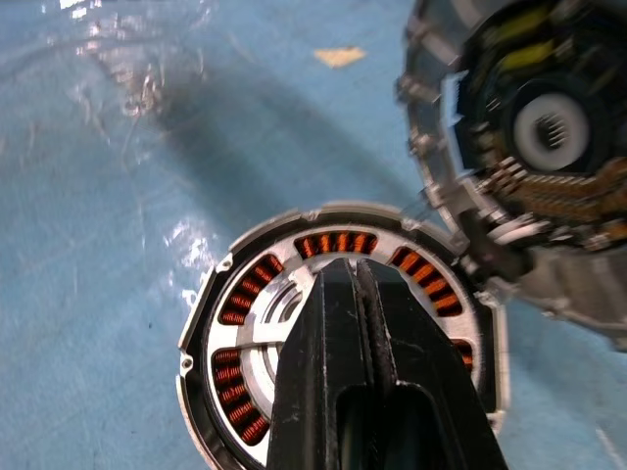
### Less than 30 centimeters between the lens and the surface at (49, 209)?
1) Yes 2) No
1

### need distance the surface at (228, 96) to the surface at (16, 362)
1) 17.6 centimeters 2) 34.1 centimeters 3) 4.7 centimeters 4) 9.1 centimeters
1

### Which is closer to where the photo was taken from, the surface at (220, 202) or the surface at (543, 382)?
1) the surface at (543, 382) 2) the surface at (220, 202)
1

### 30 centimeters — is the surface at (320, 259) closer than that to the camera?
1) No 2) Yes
2

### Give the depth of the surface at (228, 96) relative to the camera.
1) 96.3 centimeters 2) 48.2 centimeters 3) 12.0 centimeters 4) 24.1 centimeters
4

